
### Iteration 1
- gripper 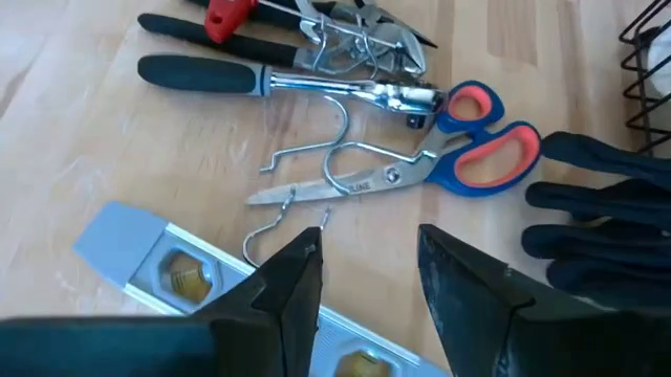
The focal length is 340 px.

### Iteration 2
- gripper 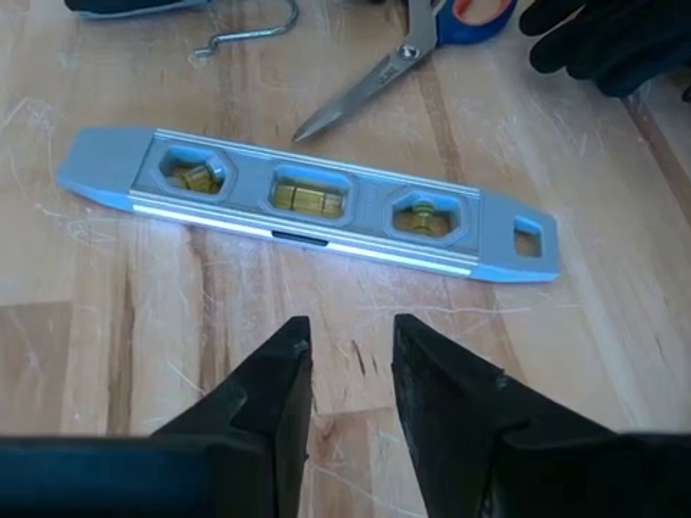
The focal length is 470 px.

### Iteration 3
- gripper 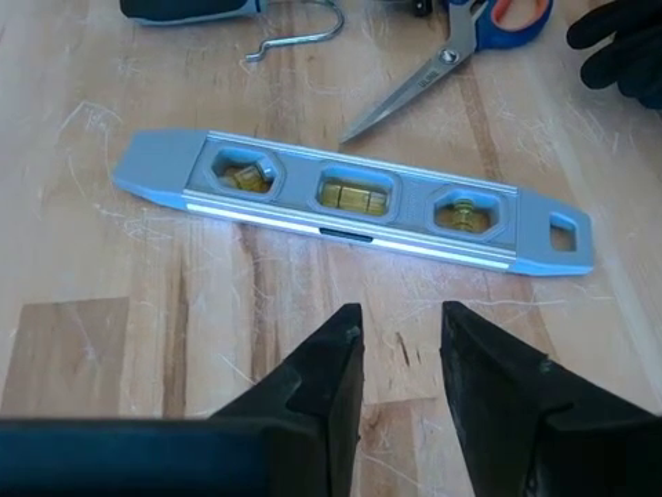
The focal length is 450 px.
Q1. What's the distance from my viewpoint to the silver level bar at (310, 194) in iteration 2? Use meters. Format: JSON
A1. {"estimate_m": 0.210}

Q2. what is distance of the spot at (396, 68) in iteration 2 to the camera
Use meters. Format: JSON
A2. {"estimate_m": 0.263}

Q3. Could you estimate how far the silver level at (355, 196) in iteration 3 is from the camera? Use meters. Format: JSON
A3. {"estimate_m": 0.213}

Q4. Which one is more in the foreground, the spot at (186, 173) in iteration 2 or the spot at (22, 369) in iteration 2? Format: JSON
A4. {"estimate": "spot at (22, 369) in iteration 2"}

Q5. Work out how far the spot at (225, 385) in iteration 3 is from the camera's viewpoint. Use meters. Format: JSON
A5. {"estimate_m": 0.184}

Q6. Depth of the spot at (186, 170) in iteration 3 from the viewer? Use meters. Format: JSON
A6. {"estimate_m": 0.214}

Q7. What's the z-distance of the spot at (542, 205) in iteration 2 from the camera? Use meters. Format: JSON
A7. {"estimate_m": 0.239}

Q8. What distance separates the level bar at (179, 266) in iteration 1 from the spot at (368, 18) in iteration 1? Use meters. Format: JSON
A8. {"estimate_m": 0.211}

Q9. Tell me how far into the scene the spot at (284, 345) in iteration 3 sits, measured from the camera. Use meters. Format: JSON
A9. {"estimate_m": 0.191}

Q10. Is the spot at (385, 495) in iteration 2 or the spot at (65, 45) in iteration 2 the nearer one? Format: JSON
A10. {"estimate": "spot at (385, 495) in iteration 2"}

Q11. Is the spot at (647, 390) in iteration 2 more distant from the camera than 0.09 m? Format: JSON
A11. {"estimate": true}

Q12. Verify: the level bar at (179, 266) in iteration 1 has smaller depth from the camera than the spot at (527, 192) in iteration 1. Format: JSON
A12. {"estimate": true}

